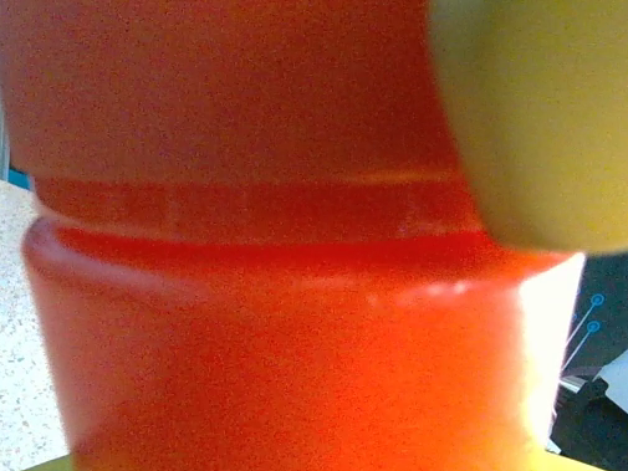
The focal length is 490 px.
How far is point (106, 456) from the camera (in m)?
0.050
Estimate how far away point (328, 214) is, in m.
0.042
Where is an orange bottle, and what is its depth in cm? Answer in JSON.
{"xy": [304, 362], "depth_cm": 4.2}
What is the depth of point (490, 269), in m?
0.044
